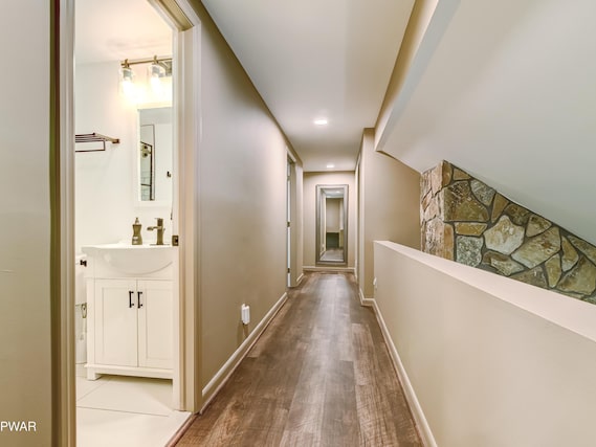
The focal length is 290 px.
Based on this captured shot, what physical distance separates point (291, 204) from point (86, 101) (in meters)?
3.31

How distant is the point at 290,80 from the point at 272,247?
73.1 inches

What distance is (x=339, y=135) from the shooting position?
4336 millimetres

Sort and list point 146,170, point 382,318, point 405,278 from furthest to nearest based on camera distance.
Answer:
1. point 382,318
2. point 146,170
3. point 405,278

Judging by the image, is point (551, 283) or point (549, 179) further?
point (551, 283)

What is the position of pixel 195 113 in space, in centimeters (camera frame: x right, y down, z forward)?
(-59, -63, 165)

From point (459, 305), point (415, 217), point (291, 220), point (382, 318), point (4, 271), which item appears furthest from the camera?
point (291, 220)

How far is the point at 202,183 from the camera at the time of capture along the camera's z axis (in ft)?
5.70

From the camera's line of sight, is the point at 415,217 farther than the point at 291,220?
No

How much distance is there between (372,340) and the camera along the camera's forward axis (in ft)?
9.24

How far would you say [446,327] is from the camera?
1205mm

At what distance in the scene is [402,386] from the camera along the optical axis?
1.95 metres

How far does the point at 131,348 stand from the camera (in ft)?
6.53

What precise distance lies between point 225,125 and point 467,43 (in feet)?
4.93

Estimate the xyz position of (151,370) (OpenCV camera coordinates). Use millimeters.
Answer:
(-1002, 1001, 1969)

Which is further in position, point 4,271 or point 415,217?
point 415,217

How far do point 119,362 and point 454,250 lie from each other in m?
2.72

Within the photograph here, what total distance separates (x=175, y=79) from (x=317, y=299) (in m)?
3.51

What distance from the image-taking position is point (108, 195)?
7.97 feet

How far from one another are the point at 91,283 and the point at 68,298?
1396 mm

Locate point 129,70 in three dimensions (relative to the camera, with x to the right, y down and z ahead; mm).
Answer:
(-1397, -1262, 2385)

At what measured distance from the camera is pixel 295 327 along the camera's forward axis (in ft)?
10.5

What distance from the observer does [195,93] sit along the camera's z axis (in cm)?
165
